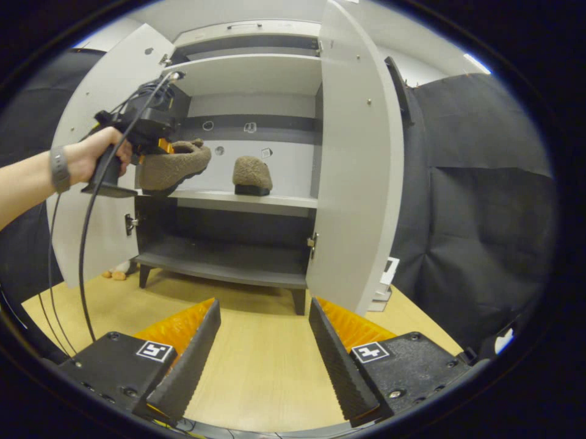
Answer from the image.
camera range to the cabinet located at column 239, row 158: 35.4 cm
3D dist the cabinet located at column 239, row 158 to the surface at column 317, row 261: 26.4 cm
Euclidean the surface at column 128, row 221–the surface at column 300, row 161: 57.1 cm
the surface at column 394, row 206 ↔ the surface at column 347, row 125 distance: 15.4 cm
distance camera to the surface at column 317, row 261: 34.1 cm
depth at the surface at column 213, row 275: 37.7 cm
